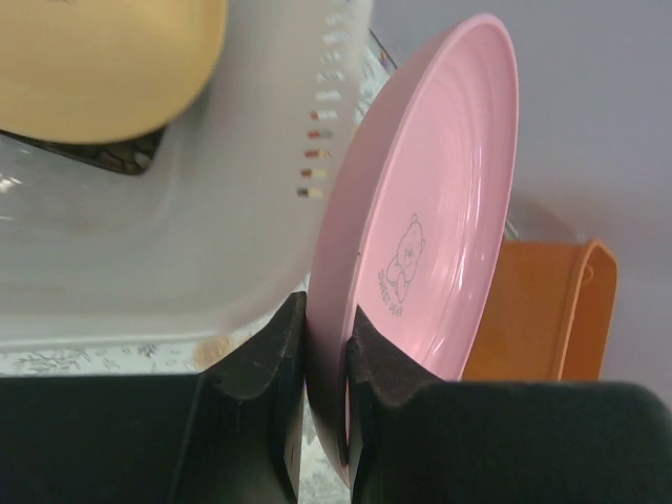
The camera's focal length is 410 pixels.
### What's farther from the viewpoint: the point at column 469, row 366 or the point at column 282, row 295?
point at column 469, row 366

### I need to know if the point at column 299, row 324 is closer than 6 cm to the camera.
No

### How much distance lies between the point at column 610, row 264 and the point at column 299, row 324, point to point? [centimeters] Leave out the unit.
81.9

### The point at column 610, row 264 is further than the point at column 58, row 40 by how much? [centimeters] Leave out the unit.
52.1

### What's the camera's distance to the point at column 584, row 181? [centimeters] Leave out the unit.
60.1

### Give the 3D distance separating the point at column 237, row 21 and the point at column 282, row 295. [centimeters] Leave out the unit.
19.6

### Distance of the point at column 237, row 21 from the lens? [centimeters] Leave out the unit.
28.3

